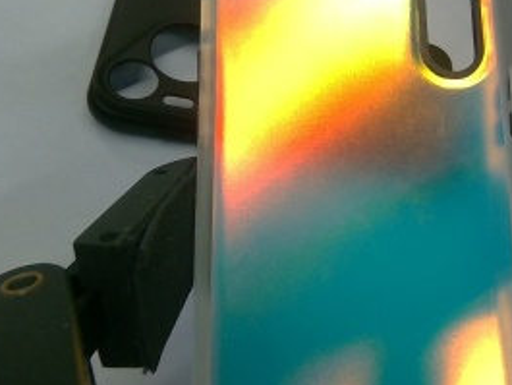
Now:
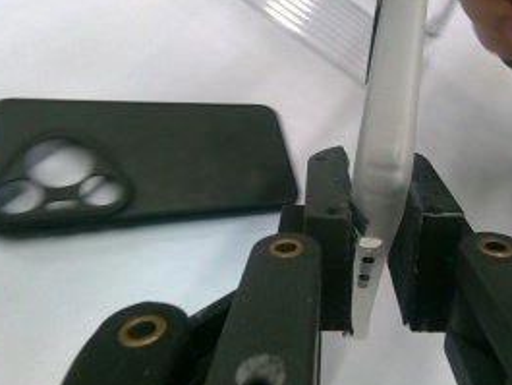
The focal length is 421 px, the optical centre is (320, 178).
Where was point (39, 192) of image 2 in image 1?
[159, 82]
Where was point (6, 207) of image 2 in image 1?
[123, 91]
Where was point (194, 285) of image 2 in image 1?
hidden
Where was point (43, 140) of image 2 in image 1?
[175, 25]
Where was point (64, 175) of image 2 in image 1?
[189, 72]
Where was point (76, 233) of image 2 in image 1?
[187, 140]
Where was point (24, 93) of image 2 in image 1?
out of view
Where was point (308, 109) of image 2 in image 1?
hidden
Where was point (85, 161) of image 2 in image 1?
hidden
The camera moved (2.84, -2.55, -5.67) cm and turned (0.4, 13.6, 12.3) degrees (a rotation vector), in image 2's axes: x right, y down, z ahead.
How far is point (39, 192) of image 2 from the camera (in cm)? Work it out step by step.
Match in image 1: (159, 82)
Lens distortion: small
With the camera's turn undone = (159, 82) rotated by (-0.4, -13.6, -12.3) degrees = (11, 125)
Shift in y = 125 − 192 = -67 px
Pixels from centre = 125 − 178 = -53 px
Depth = (focal length × move down − pixels from centre × move ahead) ÷ shift = (421 × (-2.55) − (-53) × (-5.67)) ÷ (-67) = (-1073.55 − 300.51) ÷ (-67) = -1374.06 ÷ (-67) = 20.5 cm
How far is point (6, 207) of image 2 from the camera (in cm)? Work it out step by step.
Match in image 1: (123, 91)
Lens distortion: small
With the camera's turn undone = (123, 91) rotated by (-0.4, -13.6, -12.3) degrees = (-33, 143)
Shift in y = 143 − 207 = -64 px
Pixels from centre = 143 − 178 = -35 px
Depth = (focal length × move down − pixels from centre × move ahead) ÷ shift = (421 × (-2.55) − (-35) × (-5.67)) ÷ (-64) = (-1073.55 − 198.45) ÷ (-64) = -1272 ÷ (-64) = 19.9 cm
